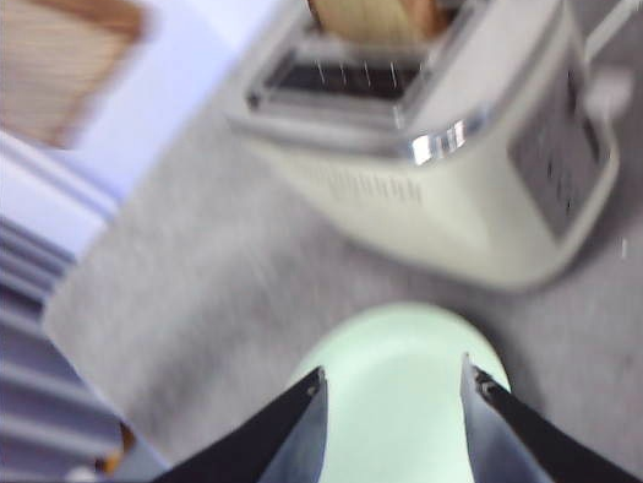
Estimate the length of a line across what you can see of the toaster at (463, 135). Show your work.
Actual size ≈ 27.5 cm
Edges: (239, 135), (614, 135)
Size in pixels = 614 - 239 = 375 px
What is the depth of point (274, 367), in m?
0.52
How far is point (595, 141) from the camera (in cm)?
36.8
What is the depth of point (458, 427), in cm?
39.4
